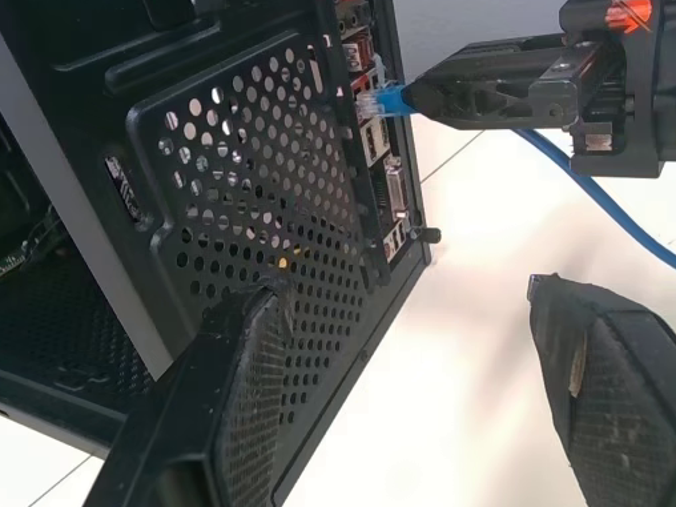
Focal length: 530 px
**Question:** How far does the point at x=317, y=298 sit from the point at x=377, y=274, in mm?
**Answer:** 59mm

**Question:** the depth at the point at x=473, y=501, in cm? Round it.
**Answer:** 20cm

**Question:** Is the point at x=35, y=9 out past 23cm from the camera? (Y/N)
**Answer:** N

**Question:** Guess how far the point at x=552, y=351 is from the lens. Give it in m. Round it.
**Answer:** 0.09m

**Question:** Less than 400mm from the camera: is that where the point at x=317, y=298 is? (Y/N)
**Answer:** Y

